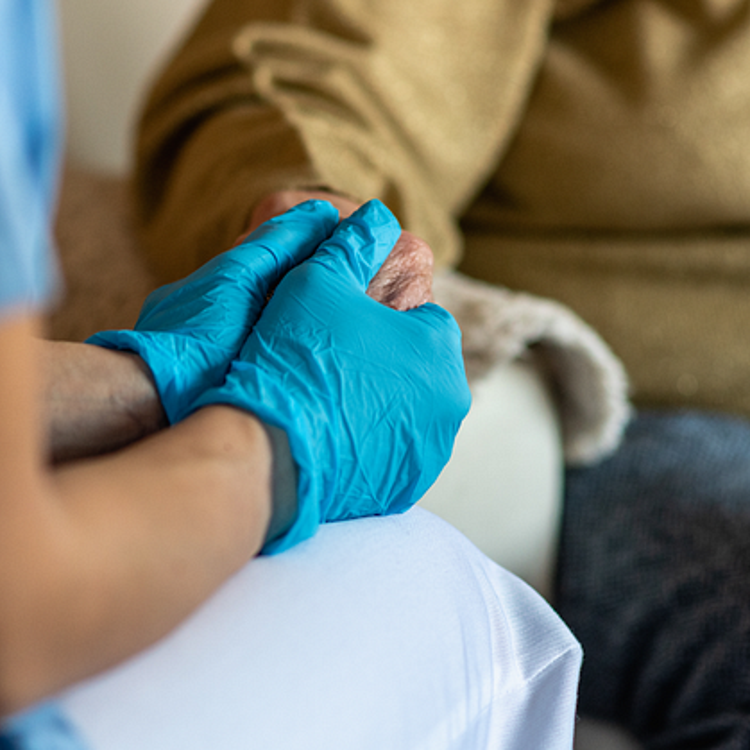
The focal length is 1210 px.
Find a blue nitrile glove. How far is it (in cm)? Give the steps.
Pixel: (351, 383)
Opposite edges: (340, 222), (358, 516)
Size in the image = sqrt((358 - 340)^2 + (516 - 222)^2) = 295 px
Physical size ≈ 12.0 cm
Depth = focal length * physical size / size in the image = 1210 * 12.0 / 295 = 49.2 cm
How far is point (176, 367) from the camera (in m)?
0.50
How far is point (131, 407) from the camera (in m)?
0.49
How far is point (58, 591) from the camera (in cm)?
35.8
